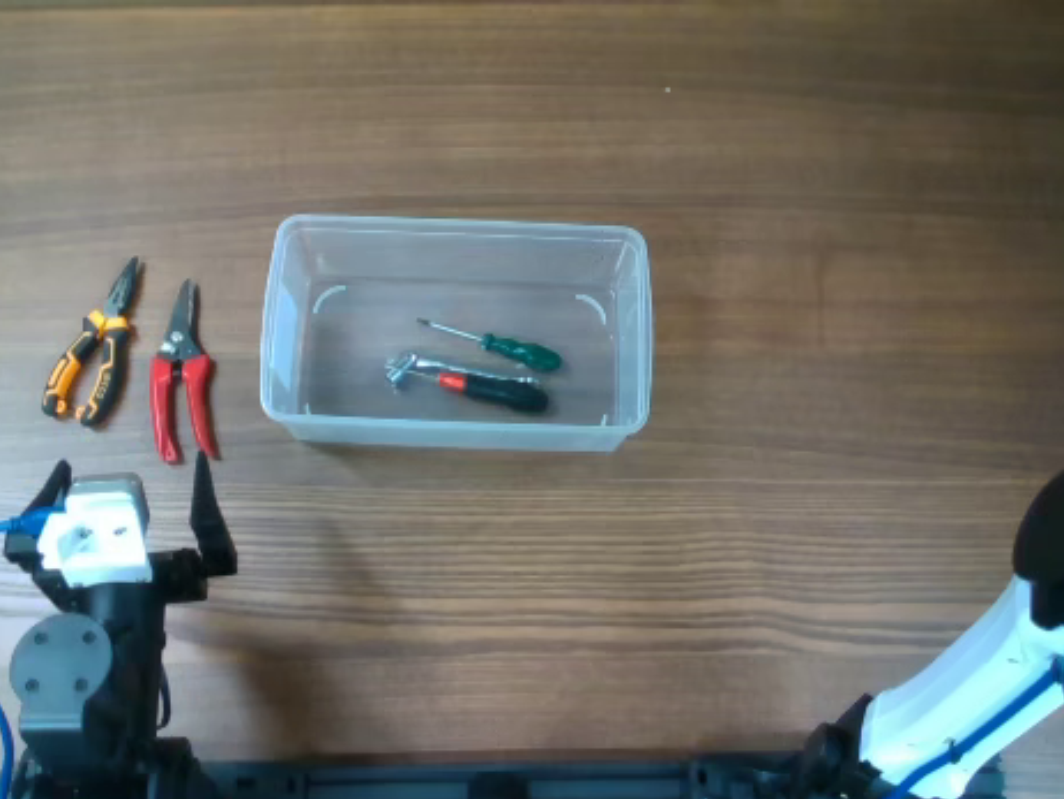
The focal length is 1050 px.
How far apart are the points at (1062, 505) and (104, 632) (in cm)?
51.1
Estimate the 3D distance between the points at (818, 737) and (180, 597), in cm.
45.3
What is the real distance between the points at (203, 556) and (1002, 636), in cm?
49.5
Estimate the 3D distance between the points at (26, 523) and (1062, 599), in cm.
61.3
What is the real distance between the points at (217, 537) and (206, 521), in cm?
2.0
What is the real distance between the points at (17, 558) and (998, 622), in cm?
60.5
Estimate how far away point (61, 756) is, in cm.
59.7
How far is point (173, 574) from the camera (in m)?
0.70
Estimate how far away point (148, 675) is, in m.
0.66
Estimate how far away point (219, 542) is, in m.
0.72
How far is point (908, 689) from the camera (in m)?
0.67
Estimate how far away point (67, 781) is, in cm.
63.4
